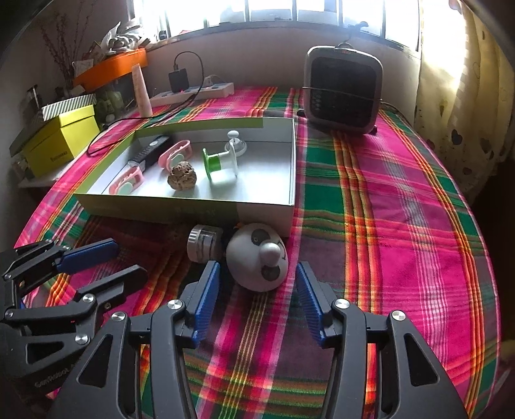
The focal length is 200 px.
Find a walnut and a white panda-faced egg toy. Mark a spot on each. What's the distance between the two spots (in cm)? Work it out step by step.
Walnut: at (183, 176), depth: about 17.1 cm
White panda-faced egg toy: at (256, 256), depth: about 11.7 cm
Gap in the image plane: about 9.0 cm
Depth gap = 17.1 - 11.7 = 5.4 cm
Distance = sqrt(gap in the image plane^2 + depth gap^2) = sqrt(9.0^2 + 5.4^2) = 10.5 cm
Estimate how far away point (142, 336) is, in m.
0.060
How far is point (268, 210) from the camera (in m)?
0.128
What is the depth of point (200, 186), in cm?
19.3
